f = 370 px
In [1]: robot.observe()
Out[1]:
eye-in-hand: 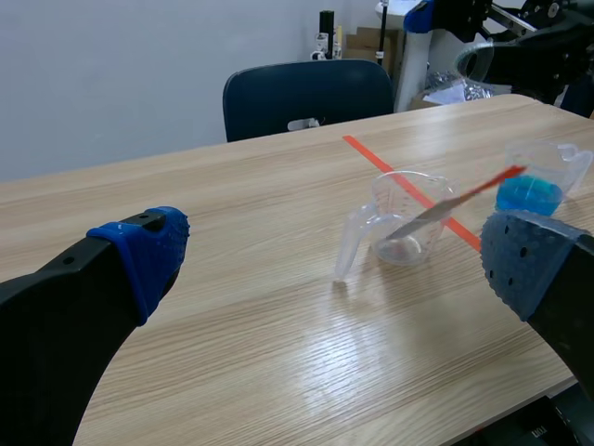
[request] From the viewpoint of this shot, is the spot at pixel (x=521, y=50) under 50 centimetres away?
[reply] Yes.
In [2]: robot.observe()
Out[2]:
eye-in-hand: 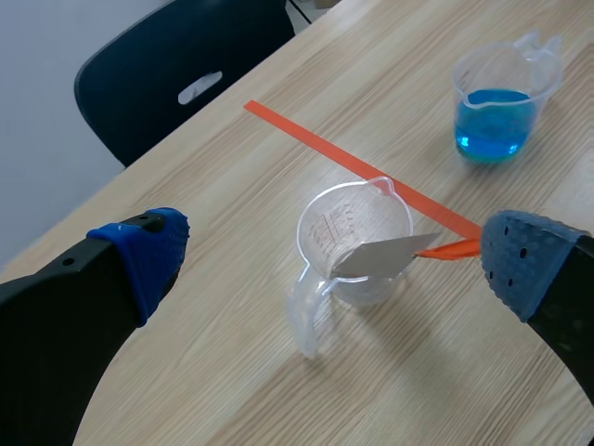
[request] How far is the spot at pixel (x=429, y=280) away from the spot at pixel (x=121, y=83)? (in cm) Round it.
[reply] They're about 62 centimetres apart.
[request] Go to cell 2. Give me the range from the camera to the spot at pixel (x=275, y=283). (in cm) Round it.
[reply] Looks like 38 centimetres.
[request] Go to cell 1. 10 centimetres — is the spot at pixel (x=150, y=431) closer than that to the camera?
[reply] No.
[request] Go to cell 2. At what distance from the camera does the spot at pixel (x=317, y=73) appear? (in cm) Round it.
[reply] The spot at pixel (x=317, y=73) sits about 56 centimetres away.
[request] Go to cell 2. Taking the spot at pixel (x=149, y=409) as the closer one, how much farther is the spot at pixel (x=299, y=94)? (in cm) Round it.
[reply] Around 20 centimetres deeper.
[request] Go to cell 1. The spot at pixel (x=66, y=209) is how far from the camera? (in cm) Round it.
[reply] Looks like 53 centimetres.
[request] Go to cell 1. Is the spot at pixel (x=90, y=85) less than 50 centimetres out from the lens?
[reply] No.
